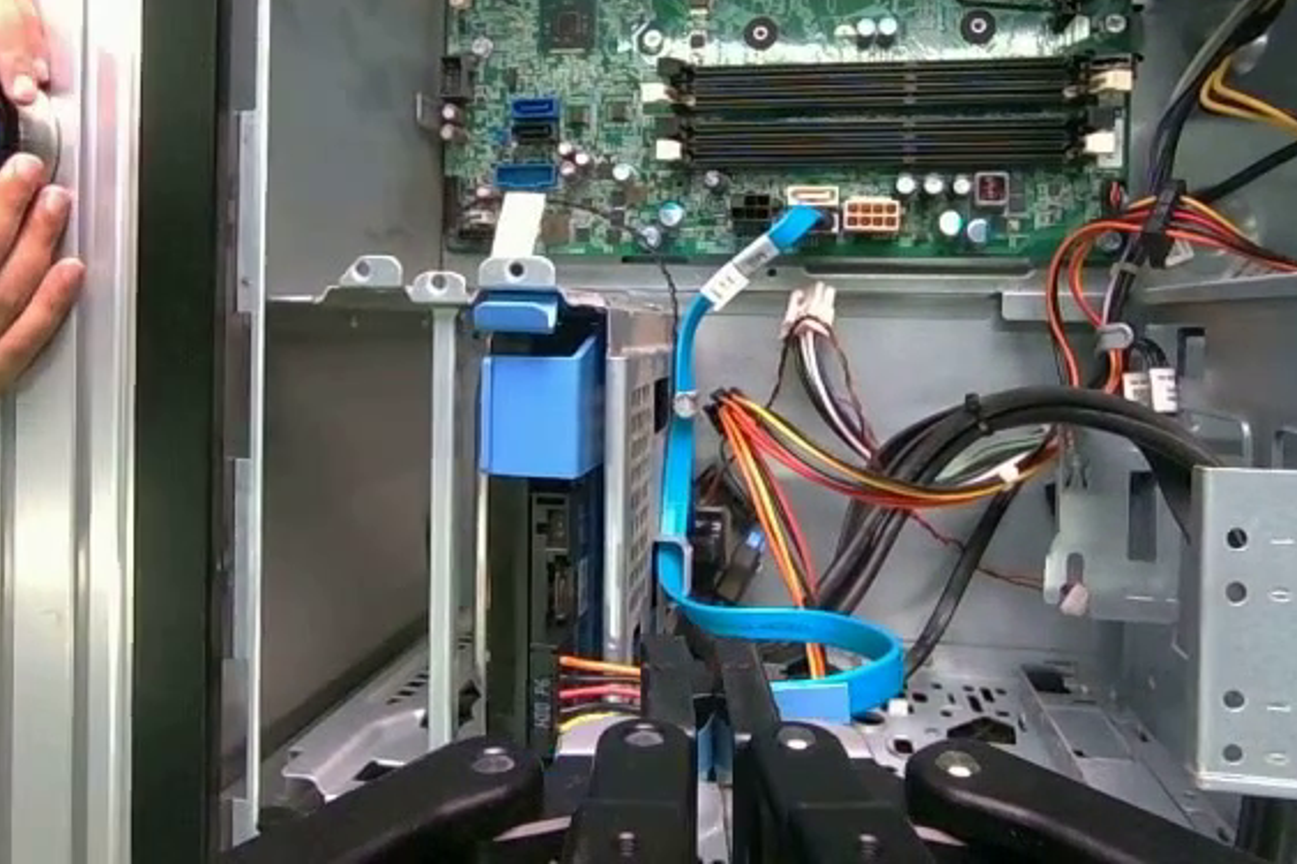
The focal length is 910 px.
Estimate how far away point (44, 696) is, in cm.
40.5
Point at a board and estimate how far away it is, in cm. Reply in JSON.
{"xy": [572, 21], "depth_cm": 33.9}
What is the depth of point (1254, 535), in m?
0.167
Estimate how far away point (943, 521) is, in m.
0.329
